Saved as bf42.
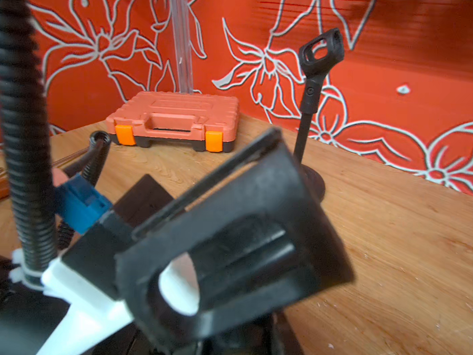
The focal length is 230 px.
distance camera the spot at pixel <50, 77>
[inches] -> 20.8
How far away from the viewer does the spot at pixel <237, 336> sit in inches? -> 2.5
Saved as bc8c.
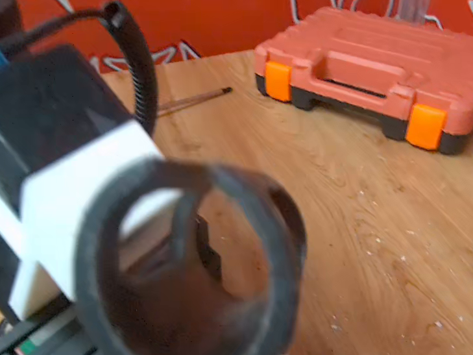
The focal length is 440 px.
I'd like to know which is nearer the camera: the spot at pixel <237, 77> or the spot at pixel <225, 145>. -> spot at pixel <225, 145>
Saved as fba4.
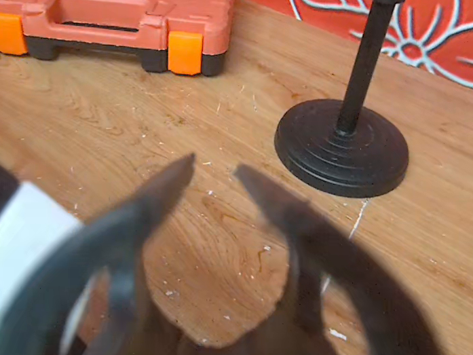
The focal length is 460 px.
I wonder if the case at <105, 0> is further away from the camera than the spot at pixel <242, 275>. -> Yep.
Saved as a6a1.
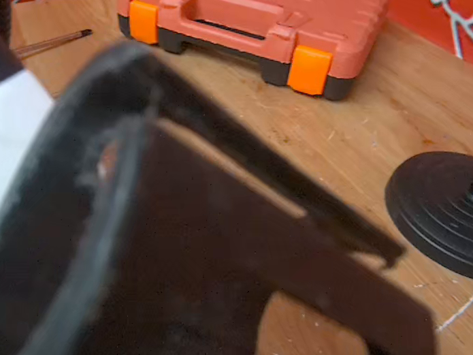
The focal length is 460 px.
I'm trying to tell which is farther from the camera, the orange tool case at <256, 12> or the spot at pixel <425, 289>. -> orange tool case at <256, 12>
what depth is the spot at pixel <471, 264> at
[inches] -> 12.9
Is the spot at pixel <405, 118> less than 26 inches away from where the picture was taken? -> Yep.
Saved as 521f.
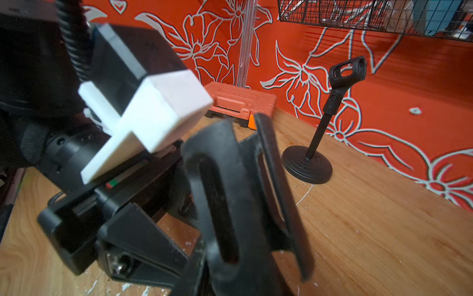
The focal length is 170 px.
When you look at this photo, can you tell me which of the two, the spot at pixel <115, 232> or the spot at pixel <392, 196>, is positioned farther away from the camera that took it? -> spot at pixel <392, 196>
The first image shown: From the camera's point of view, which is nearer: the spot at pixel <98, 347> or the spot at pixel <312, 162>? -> spot at pixel <98, 347>
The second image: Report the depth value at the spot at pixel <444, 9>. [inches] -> 29.6
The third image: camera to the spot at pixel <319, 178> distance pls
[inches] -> 14.6
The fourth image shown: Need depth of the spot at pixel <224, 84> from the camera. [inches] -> 18.7
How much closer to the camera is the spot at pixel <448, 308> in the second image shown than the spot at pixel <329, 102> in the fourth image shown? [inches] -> 6.5
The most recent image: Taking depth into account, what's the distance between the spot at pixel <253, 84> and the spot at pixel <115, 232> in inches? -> 31.6
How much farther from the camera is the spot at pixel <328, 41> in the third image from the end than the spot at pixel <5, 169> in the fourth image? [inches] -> 20.3
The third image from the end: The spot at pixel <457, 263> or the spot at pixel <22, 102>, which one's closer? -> spot at pixel <457, 263>
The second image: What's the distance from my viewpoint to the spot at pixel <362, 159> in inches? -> 18.5
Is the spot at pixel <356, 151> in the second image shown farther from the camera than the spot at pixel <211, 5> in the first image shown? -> Nope.
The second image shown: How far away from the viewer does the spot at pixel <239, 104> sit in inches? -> 22.7
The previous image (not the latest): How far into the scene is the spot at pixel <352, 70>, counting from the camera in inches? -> 17.6
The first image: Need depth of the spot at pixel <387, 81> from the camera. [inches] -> 17.8
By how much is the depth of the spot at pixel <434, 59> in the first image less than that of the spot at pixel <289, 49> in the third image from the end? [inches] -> 6.0
